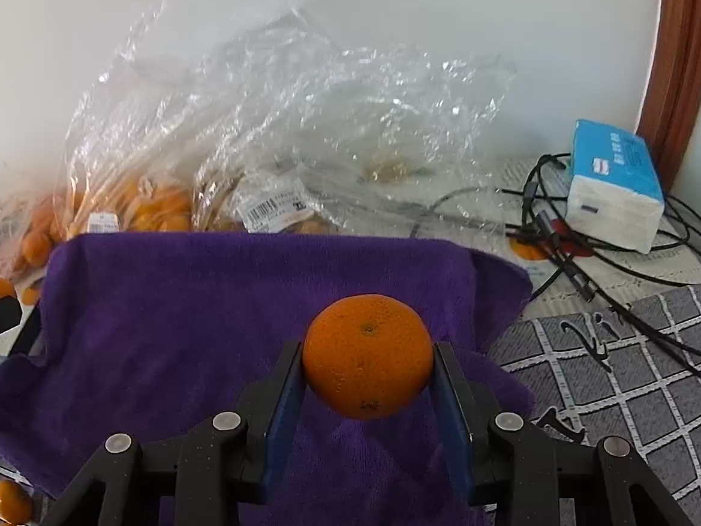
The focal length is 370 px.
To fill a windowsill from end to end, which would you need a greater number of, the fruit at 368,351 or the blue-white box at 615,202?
the fruit
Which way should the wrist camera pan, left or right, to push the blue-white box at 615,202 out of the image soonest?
left
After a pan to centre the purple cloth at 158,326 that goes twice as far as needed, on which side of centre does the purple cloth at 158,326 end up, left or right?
right
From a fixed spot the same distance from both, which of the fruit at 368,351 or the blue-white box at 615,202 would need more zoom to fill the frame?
the fruit
